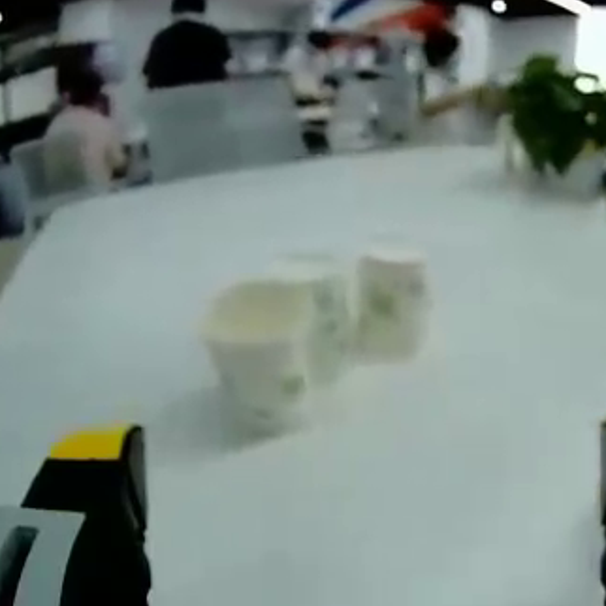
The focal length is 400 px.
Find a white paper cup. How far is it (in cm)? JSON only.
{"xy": [315, 273], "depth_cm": 27.9}
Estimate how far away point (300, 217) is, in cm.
65.1
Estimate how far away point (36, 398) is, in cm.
24.4
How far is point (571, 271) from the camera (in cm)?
45.1
